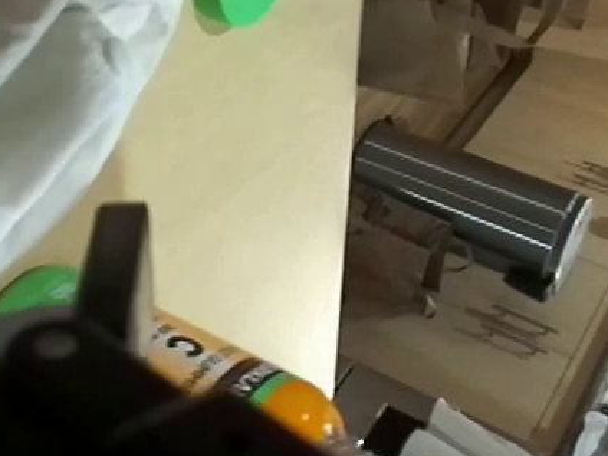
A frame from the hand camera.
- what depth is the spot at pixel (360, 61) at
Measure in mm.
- 807 mm
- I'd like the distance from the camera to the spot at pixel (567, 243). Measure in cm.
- 277.8 cm
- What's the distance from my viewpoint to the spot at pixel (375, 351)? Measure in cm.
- 299.3 cm
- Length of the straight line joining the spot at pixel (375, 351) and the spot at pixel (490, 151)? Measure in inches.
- 40.1 in
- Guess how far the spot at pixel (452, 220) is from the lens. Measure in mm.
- 2899 mm
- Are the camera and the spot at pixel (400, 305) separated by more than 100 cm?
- yes
